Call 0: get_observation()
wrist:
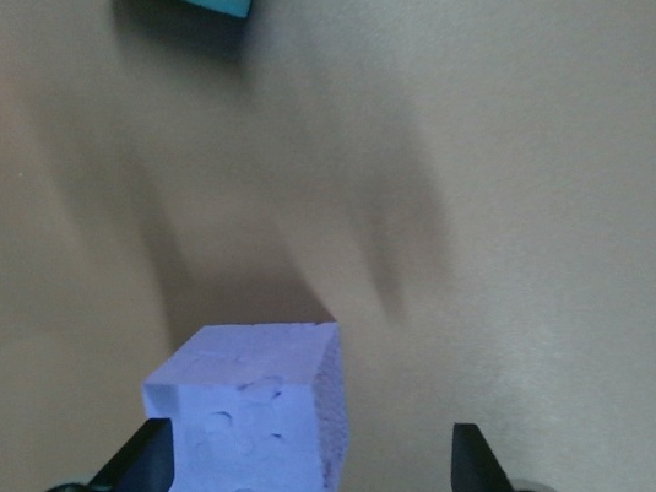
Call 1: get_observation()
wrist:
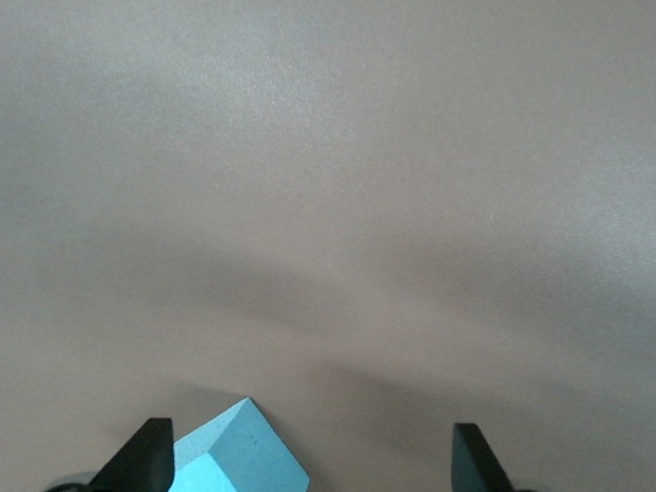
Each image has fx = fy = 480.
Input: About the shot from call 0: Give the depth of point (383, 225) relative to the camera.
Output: 202mm.
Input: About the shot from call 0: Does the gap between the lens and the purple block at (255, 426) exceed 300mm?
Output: No.
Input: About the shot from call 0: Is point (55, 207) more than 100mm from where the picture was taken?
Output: Yes.
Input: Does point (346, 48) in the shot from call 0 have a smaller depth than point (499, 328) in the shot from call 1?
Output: Yes.
